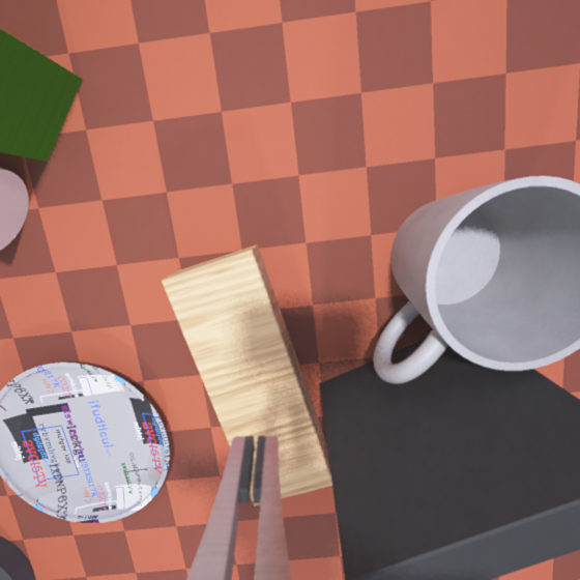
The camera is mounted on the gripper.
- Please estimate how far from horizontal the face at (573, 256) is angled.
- 86°
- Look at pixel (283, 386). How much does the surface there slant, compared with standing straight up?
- 90°
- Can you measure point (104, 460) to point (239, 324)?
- 16cm
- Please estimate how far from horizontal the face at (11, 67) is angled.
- 90°
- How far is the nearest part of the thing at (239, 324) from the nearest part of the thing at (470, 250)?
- 5cm
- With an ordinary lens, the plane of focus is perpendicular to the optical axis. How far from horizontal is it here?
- 13°
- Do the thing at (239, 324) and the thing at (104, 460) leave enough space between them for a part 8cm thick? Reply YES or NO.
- NO
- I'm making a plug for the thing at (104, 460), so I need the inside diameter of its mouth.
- 13cm
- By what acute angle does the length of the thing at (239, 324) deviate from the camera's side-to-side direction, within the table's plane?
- 72°
